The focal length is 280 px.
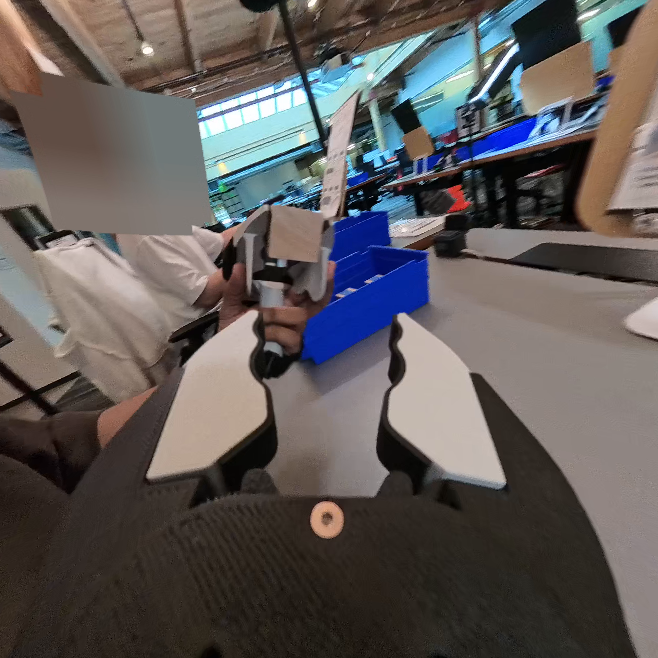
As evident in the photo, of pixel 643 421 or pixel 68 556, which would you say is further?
pixel 643 421

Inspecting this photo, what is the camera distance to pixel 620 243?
19.95 inches

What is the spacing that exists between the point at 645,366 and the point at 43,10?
17.439 ft

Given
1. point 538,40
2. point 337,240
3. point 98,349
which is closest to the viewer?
point 337,240

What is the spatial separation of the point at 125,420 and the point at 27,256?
15.581ft

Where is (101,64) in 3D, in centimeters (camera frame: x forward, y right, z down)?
(356.7, -293.8, -341.1)

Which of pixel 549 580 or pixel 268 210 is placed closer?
pixel 549 580

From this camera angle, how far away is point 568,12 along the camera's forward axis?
1249 mm

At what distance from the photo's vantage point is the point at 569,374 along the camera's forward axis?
1.031ft

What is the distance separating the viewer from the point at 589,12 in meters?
4.143

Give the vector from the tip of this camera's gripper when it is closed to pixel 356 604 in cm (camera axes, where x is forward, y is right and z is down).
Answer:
(-10.5, 0.4, 4.8)

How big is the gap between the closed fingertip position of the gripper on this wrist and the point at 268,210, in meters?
0.113

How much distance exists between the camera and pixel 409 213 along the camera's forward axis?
443.8 cm

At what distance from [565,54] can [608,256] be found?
5.394ft

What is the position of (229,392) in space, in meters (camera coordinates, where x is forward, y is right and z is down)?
(0.082, -0.030, 0.019)

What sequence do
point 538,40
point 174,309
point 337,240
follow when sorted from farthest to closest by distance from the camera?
point 538,40
point 174,309
point 337,240

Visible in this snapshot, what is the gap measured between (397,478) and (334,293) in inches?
24.74

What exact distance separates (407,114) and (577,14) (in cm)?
124.9

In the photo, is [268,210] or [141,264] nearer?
[268,210]

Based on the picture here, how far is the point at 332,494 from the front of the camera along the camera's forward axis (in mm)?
290

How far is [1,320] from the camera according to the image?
113.11 inches

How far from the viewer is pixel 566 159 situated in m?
1.568

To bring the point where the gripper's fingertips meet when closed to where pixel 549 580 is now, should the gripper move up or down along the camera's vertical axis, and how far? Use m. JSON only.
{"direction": "down", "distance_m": 0.049}

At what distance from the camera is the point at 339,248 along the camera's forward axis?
0.843m

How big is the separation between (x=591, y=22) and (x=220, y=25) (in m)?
5.497

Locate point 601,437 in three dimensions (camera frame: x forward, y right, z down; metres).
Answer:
(0.249, 0.246, 0.097)

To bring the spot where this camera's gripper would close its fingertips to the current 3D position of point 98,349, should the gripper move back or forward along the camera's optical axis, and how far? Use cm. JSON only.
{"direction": "forward", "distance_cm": 78.2}
